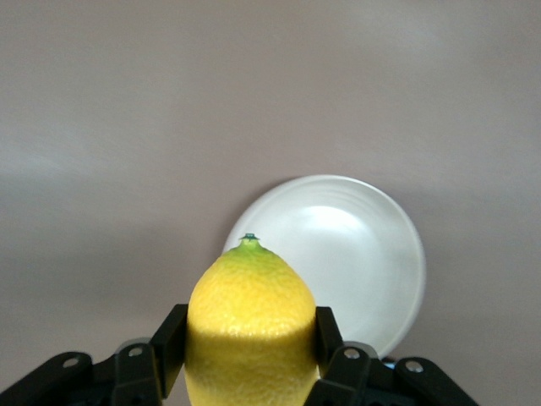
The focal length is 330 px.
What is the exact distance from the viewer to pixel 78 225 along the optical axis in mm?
298

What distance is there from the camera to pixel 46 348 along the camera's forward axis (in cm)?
30.2

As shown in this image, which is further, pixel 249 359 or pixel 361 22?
pixel 361 22

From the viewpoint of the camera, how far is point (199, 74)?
30.4 cm

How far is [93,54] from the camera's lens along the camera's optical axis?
0.29 m

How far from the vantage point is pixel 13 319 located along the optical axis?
0.30 m

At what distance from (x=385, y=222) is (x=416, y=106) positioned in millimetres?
125

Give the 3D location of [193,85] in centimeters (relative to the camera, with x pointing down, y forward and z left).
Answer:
(-11.3, 30.4, 7.4)

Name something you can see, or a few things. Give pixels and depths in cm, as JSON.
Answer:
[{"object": "lemon", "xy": [249, 326], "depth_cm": 12.8}, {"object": "plate", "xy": [355, 253], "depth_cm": 32.6}]

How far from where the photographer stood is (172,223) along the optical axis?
310 millimetres

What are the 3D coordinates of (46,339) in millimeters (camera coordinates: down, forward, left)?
(123, 301, 211)

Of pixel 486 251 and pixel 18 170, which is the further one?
pixel 486 251

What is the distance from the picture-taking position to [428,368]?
103mm

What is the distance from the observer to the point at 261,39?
0.31 metres

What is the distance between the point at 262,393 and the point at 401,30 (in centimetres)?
34.8

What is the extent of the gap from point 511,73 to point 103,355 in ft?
1.66

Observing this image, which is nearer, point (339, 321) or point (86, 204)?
point (86, 204)

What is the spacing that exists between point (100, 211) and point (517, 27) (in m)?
0.46
